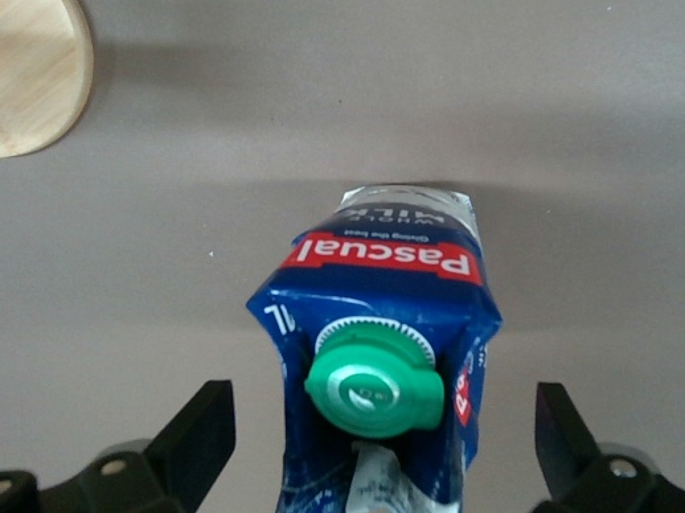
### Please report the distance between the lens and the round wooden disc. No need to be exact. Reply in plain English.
Its depth is about 0.28 m.

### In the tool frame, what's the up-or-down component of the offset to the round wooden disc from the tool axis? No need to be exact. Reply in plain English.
Offset is 0.15 m up.

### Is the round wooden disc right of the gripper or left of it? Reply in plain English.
Left, no doubt.

